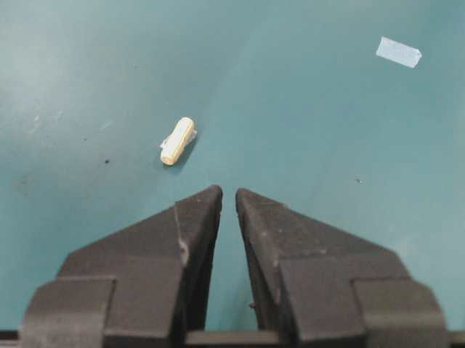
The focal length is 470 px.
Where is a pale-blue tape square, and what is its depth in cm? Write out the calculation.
Position in the image: (399, 53)
Opposite edges: (378, 45), (420, 60)
Size in pixels = √((420 - 378)² + (60 - 45)²) = 45 px
True size ≈ 2.6 cm
Distance = focal length × true size / size in pixels = 470 × 2.6 / 45 = 27.2 cm
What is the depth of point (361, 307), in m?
0.08
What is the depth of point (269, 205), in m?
0.13
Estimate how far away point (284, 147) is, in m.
0.23
